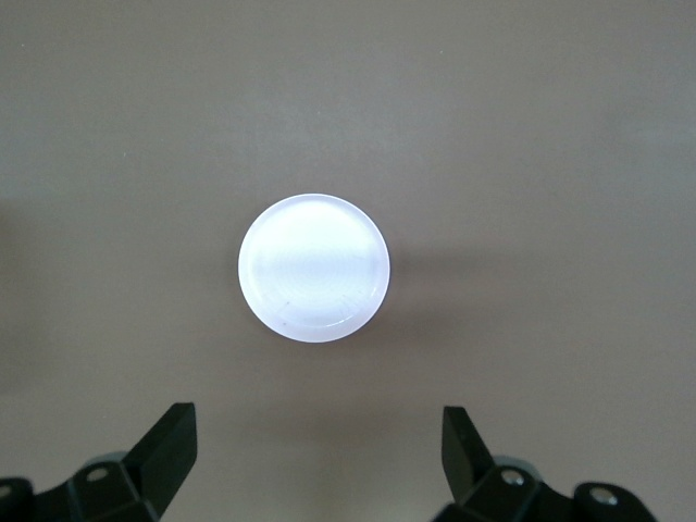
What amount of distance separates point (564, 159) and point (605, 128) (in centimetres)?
6.0

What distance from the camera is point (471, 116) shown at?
1.661 feet

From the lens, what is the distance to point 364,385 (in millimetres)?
554

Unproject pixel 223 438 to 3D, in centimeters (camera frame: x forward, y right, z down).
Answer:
(56.3, -17.1, 23.7)

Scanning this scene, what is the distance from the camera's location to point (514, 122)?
508mm

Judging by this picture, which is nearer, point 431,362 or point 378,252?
point 378,252

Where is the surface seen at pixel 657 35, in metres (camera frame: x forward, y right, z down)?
(0.494, 0.363, -0.269)

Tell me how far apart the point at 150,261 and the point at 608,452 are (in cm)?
65.8

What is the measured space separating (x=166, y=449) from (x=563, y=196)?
52.7cm

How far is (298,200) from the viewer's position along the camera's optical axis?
1.665 ft

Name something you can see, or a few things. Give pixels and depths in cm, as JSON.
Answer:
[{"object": "bare white plate", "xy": [313, 268], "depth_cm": 52.4}]

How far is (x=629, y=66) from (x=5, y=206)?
30.66 inches

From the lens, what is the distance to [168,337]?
543 millimetres

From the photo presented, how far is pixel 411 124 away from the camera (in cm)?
50.7

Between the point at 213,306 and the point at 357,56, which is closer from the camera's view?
the point at 357,56

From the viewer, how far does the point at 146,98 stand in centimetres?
50.0

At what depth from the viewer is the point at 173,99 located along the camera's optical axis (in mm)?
501
